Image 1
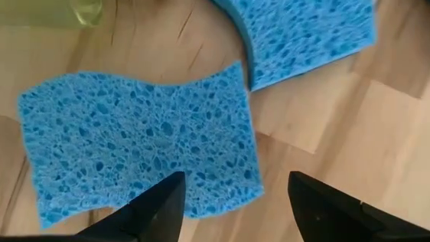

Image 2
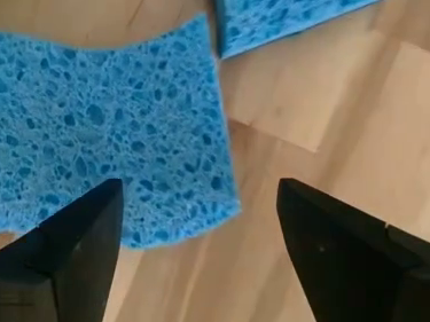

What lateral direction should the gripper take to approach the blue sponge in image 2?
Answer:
Left
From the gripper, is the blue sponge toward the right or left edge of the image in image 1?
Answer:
Left
